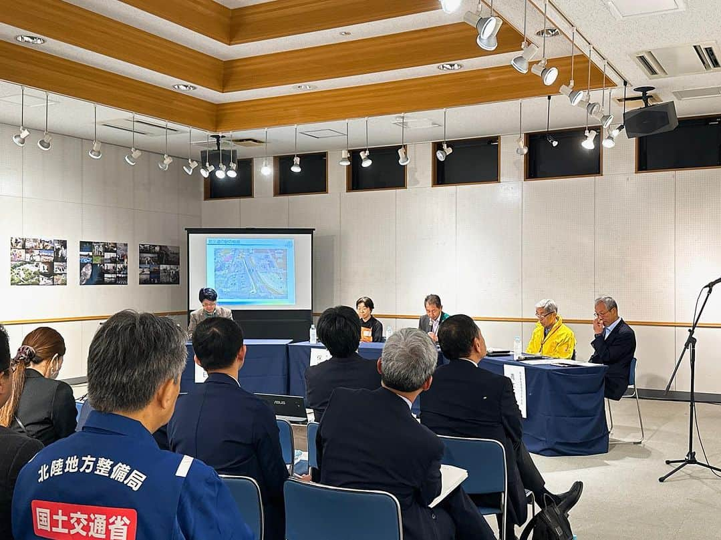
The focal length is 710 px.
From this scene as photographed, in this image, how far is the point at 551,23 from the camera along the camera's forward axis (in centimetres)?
532

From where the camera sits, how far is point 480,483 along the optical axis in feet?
10.7

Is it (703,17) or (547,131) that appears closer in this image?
(703,17)

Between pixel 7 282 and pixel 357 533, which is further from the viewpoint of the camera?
pixel 7 282

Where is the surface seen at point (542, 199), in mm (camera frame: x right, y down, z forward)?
(2348, -906, 9210)

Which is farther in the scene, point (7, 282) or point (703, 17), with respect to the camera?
point (7, 282)

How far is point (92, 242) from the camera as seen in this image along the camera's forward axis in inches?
384

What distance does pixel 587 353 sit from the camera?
29.3 feet

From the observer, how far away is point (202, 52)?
724 centimetres

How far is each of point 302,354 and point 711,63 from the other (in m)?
4.49

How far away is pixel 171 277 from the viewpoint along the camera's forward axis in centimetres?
1107

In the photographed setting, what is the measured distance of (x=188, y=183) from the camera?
11392 mm

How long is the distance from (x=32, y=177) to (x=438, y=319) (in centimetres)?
536

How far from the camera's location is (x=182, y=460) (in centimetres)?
135

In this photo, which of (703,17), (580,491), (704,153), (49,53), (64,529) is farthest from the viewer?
(704,153)

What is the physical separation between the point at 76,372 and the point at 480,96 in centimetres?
630

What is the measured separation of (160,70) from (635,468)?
5478 mm

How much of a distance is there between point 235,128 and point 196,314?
2.26 meters

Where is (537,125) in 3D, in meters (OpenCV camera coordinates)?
(2.19, -1.79, 8.80)

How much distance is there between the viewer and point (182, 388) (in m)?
7.00

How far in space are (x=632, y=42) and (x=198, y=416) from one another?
13.8 feet

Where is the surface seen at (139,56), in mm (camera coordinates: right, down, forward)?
(-2048, -1981, 6606)

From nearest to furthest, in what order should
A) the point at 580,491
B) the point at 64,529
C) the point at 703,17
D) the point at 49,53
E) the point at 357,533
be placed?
the point at 64,529
the point at 357,533
the point at 580,491
the point at 703,17
the point at 49,53
